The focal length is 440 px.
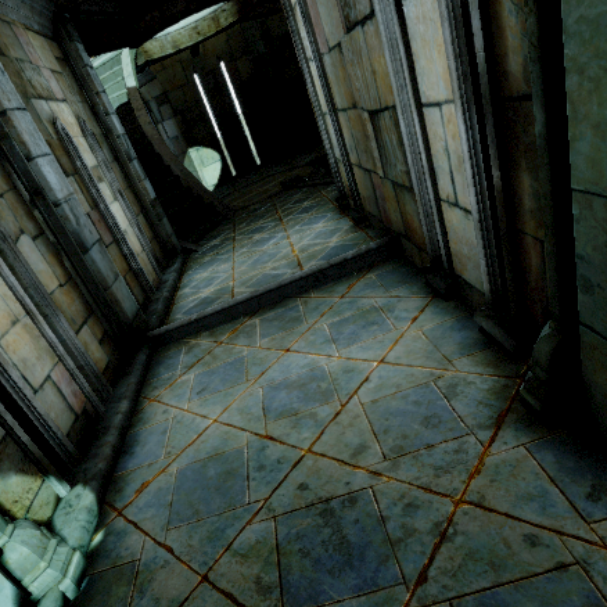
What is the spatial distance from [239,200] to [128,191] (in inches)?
198

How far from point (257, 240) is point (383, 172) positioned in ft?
11.3

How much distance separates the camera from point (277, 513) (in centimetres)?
234

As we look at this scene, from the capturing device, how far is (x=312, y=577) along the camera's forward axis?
195 cm

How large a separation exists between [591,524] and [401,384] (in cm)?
132

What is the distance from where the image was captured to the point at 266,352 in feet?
13.2

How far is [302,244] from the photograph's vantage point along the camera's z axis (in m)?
6.56

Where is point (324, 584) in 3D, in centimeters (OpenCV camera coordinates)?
(10, 127, 191)

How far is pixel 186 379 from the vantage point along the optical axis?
4.09m

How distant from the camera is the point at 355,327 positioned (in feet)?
12.8

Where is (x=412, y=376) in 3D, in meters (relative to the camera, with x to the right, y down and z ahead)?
(0.72, 0.51, 3.06)

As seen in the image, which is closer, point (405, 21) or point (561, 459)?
point (561, 459)

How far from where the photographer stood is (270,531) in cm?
224

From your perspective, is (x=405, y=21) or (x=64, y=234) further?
(x=64, y=234)

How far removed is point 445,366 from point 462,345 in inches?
9.7

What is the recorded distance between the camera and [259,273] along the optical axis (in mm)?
6088

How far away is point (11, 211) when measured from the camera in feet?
12.0

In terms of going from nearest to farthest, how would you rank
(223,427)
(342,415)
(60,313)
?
1. (342,415)
2. (223,427)
3. (60,313)

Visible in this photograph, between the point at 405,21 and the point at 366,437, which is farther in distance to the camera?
the point at 405,21

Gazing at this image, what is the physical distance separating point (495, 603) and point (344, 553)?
640 millimetres

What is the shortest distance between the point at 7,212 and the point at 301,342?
2.75 meters

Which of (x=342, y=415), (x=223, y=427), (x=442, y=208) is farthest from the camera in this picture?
(x=442, y=208)

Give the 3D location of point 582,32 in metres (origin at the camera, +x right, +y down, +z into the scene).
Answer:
(0.82, -0.80, 1.51)
